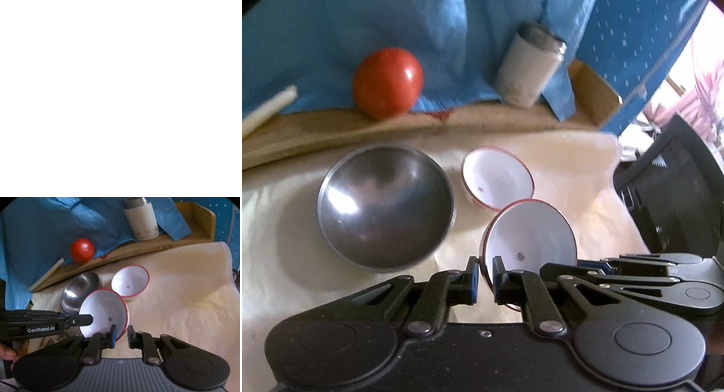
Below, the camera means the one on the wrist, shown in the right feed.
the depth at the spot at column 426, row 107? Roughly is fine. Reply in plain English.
The camera is separated from the spot at column 426, row 107 by 22 centimeters.
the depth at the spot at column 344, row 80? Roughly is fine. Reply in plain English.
The camera is separated from the spot at column 344, row 80 by 18 centimeters.
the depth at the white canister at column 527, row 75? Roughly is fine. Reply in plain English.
The camera is separated from the white canister at column 527, row 75 by 24 centimeters.
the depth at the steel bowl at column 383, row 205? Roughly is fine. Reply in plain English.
The camera is separated from the steel bowl at column 383, row 205 by 20 centimeters.
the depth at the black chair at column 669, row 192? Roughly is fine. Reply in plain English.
The camera is separated from the black chair at column 669, row 192 by 52 centimeters.
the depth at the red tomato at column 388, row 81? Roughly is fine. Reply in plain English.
The camera is separated from the red tomato at column 388, row 81 by 16 centimeters.
